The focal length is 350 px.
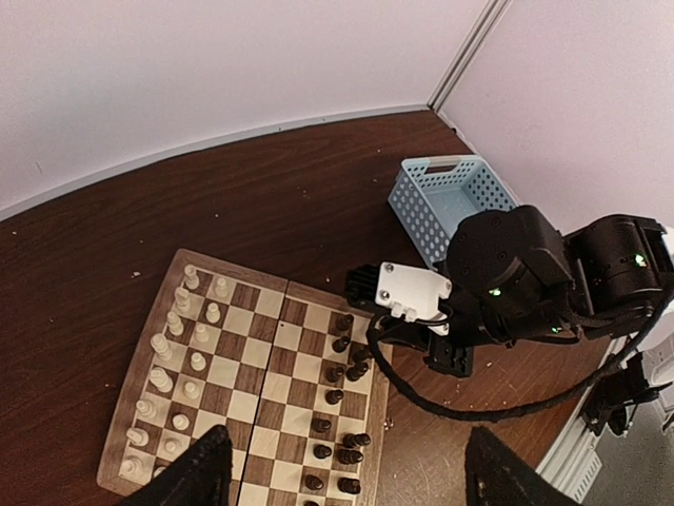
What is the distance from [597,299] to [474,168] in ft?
1.577

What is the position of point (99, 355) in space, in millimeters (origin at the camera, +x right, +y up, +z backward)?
(-279, -104, -325)

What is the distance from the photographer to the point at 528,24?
59.2 centimetres

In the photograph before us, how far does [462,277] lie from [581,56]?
677 mm

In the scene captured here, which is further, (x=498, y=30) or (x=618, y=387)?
(x=498, y=30)

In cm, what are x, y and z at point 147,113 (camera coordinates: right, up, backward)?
(-29.2, 22.1, -43.4)

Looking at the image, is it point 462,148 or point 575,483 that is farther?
point 462,148

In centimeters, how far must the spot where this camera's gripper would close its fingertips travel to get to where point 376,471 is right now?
30.7

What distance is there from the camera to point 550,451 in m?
0.443

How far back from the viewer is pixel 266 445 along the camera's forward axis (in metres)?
0.323

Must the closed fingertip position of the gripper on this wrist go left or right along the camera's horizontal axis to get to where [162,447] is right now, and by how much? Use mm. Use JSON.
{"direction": "left", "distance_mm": 182}

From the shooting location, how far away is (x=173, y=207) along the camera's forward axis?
17.86 inches

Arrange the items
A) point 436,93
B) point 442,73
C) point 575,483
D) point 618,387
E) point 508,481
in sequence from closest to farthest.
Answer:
point 508,481, point 575,483, point 618,387, point 442,73, point 436,93

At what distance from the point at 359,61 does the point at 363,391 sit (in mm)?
574

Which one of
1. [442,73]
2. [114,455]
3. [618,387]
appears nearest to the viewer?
[114,455]

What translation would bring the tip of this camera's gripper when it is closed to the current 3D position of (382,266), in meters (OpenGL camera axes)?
(0.029, 0.051, -0.197)

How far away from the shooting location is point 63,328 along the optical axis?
322mm

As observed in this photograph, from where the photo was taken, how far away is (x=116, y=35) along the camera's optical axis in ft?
1.006

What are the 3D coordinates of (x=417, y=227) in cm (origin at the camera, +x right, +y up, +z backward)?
(10.9, 5.6, -53.6)

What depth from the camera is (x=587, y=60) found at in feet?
1.739

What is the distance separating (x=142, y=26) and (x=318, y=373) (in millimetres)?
473

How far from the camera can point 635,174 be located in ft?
1.778

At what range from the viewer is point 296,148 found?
58.9cm

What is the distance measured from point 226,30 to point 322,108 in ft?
0.941

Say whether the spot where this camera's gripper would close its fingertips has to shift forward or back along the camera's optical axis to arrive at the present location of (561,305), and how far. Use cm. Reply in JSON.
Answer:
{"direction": "forward", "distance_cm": 11.8}

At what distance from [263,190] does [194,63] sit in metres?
0.219
